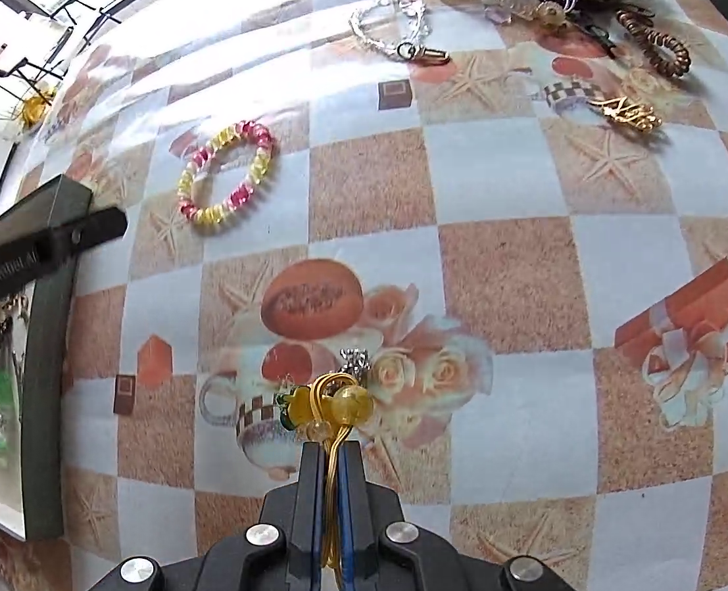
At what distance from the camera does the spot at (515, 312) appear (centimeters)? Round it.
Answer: 17
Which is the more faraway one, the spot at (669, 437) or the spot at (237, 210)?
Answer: spot at (237, 210)
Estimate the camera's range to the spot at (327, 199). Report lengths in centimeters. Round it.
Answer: 21
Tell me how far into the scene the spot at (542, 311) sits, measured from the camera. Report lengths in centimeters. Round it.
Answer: 17
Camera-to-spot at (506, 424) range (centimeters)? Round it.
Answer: 16
